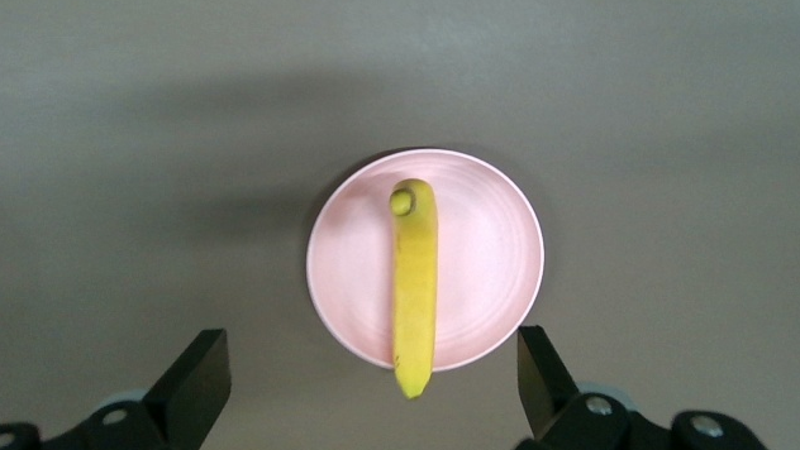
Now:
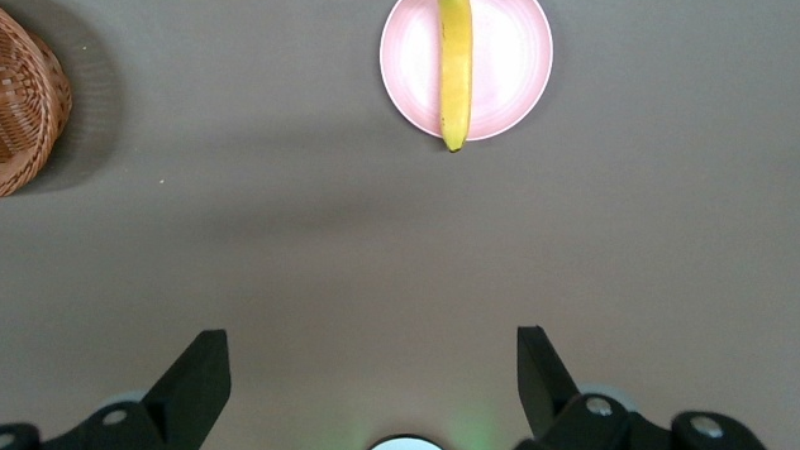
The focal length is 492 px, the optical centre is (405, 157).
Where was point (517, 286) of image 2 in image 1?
out of view
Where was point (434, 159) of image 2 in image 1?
[387, 381]
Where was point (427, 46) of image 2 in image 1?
[374, 244]
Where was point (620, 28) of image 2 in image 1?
[628, 212]
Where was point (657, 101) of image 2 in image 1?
[673, 299]
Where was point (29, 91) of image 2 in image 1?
out of view
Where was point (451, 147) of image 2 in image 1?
[408, 394]
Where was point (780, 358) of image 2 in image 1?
out of view
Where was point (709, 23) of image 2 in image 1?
[737, 204]
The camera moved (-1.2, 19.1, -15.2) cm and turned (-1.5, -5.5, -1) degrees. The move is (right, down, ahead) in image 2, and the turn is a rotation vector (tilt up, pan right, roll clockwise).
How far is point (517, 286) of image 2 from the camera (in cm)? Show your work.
Match in image 1: out of view, so can't triangulate
Depth by eye ≈ 63.5 cm
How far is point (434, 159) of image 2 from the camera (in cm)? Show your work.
Match in image 1: (387, 381)
Lens distortion: small
Without the rotation = (387, 381) rotated by (1.5, 5.5, 1) degrees = (430, 366)
Shift in y = 366 - 159 = 207 px
Pixels from centre = 366 - 157 = 209 px
Depth = (focal length · move down - pixels from centre · move ahead) / shift = (492 · 19.1 - 209 · (-15.2)) / 207 = (9397.2 - (-3176.8)) / 207 = 12574 / 207 = 60.7 cm
